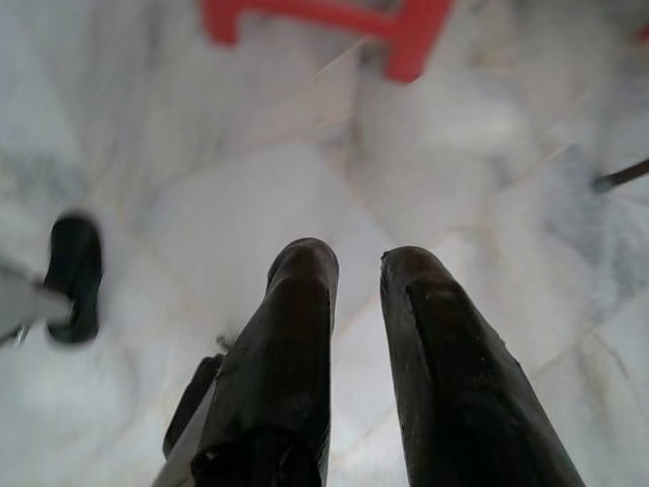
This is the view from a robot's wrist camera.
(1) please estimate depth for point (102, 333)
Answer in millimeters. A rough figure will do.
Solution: 603
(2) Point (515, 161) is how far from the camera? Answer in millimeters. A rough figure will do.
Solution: 663
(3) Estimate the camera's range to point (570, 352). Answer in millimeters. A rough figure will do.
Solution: 666
